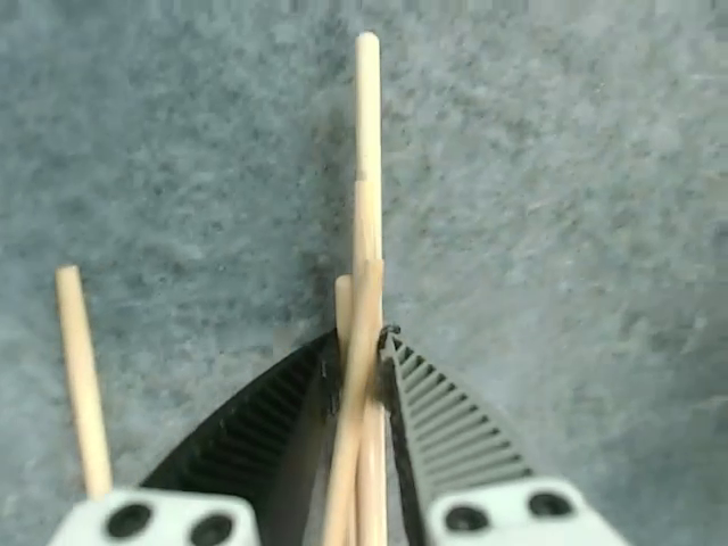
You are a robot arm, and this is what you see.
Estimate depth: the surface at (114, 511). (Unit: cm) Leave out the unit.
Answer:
7.3
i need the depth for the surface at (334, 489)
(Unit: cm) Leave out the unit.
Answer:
12.4
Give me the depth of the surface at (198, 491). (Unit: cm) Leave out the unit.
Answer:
8.3
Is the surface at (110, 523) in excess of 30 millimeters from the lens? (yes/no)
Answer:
yes
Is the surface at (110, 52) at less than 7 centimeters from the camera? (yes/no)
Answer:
no
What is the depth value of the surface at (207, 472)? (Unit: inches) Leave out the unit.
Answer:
3.4
